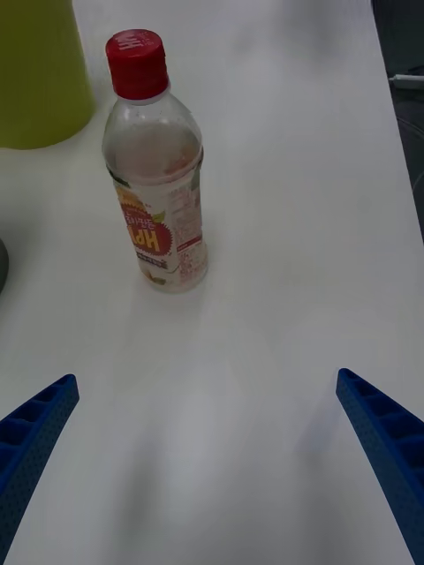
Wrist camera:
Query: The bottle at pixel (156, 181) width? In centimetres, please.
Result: 6 cm.
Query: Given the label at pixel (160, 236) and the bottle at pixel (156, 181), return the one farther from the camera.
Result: The label.
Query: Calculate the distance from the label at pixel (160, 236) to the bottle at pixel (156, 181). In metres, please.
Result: 0.05 m.
